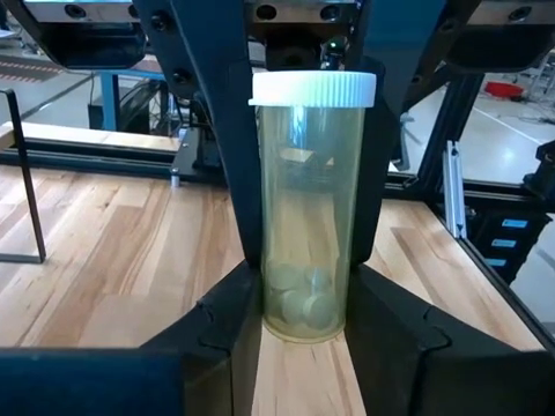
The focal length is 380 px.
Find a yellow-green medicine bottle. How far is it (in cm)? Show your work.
Position in the image: (305, 208)
Edge pixels: (311, 72), (311, 341)
Span in the image = 341 - 72 = 269 px
Physical span ≈ 6.2 cm
Depth = focal length × physical span / span in the image = 380 × 6.2 / 269 = 8.8 cm
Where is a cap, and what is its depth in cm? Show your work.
Position in the image: (315, 88)
Edge pixels: (252, 89), (375, 89)
Span in the image = 375 - 252 = 123 px
Physical span ≈ 2.6 cm
Depth = focal length × physical span / span in the image = 380 × 2.6 / 123 = 8.0 cm
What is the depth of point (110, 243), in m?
0.435
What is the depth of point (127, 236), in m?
0.452
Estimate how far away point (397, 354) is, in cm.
6.9
